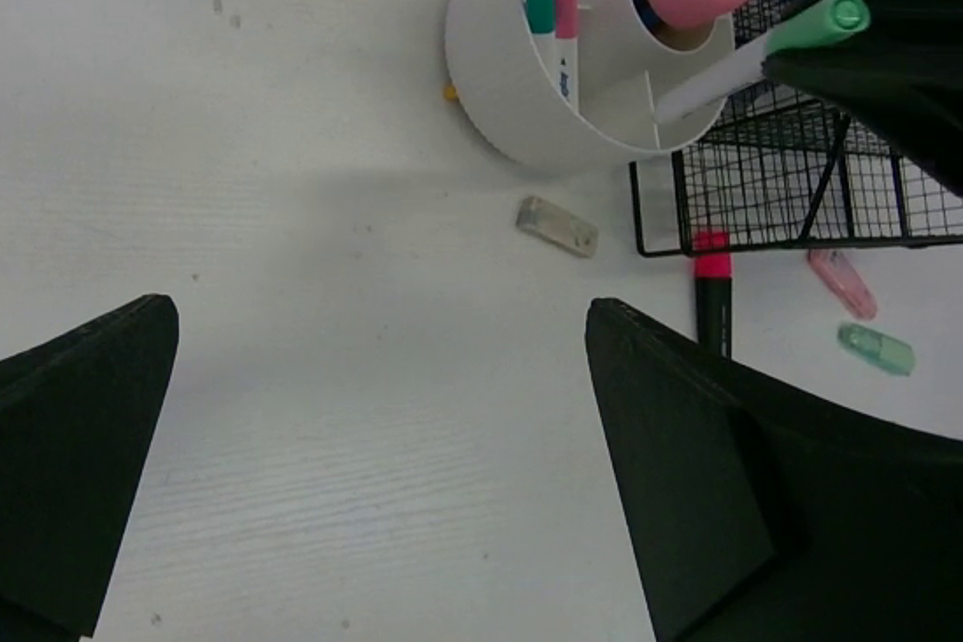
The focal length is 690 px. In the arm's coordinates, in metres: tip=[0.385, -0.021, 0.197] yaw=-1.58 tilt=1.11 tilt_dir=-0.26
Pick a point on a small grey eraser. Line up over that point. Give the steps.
Small grey eraser: pixel (544, 220)
Where the gripper would land: (205, 330)
Gap right in the picture ≈ 0.193 m
Gap up in the picture ≈ 0.068 m
Picture right, in the arm's axes = (cos(yaw), sin(yaw)) = (cos(-1.58), sin(-1.58)) = (-0.009, -1.000)
Picture up, in the arm's axes = (-sin(yaw), cos(yaw)) = (1.000, -0.009)
Move = gap right * picture right + gap up * picture up = 0.193 * (-0.009, -1.000) + 0.068 * (1.000, -0.009) = (0.066, -0.194) m
Goal = tip + move = (0.385, -0.021) + (0.066, -0.194) = (0.451, -0.215) m
Distance to move = sqrt(0.066^2 + (-0.194)^2) = 0.205 m
Lined up before the move (within 0.02 m)? 0.205 >= 0.02, so no
